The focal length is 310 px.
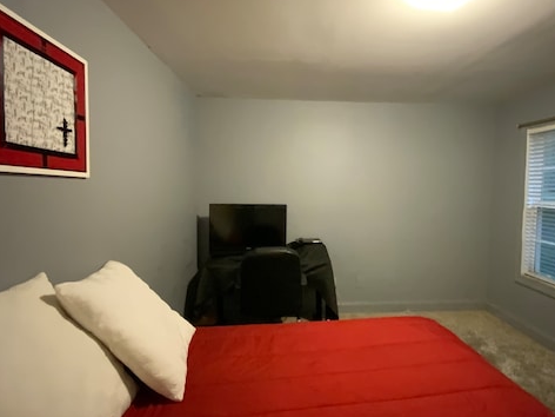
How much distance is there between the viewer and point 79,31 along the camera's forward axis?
4.96ft

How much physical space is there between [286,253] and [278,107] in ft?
5.83

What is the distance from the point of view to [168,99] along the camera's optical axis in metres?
2.60

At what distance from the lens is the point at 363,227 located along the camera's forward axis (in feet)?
11.3

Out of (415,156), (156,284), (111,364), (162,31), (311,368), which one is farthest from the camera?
(415,156)

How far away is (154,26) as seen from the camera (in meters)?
1.91

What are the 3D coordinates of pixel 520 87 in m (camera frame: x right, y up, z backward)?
(2.27, 1.13, -2.68)

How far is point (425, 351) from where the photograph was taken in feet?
4.60

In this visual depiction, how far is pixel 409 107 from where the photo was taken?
131 inches

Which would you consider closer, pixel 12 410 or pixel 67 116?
pixel 12 410

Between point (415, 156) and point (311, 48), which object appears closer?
point (311, 48)

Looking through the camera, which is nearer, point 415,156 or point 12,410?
point 12,410

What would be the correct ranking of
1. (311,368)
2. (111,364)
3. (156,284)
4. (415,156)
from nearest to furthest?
(111,364) → (311,368) → (156,284) → (415,156)

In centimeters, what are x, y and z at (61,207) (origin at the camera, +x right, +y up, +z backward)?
(-90, 0, -142)

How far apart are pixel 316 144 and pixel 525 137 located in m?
2.08

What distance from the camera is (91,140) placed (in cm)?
160

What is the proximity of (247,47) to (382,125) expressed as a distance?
186cm

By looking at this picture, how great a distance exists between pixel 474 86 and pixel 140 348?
3.23 m

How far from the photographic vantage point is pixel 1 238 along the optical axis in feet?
3.75

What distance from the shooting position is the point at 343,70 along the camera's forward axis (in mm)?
2445

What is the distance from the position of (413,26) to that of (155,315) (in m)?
2.00

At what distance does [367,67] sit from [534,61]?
1.21 meters

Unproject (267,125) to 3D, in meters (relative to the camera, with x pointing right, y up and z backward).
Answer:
(-0.09, 0.90, -3.38)
